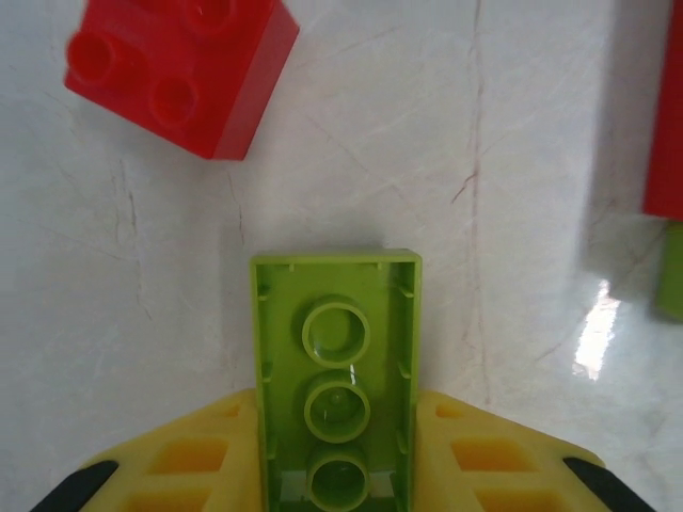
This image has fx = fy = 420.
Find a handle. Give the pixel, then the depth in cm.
I don't see any handle in this image.

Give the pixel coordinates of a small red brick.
(181, 64)

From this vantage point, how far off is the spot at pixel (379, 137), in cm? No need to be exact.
9cm.

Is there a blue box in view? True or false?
False.

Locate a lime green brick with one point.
(336, 320)

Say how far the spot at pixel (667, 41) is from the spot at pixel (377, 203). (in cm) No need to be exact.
6cm.

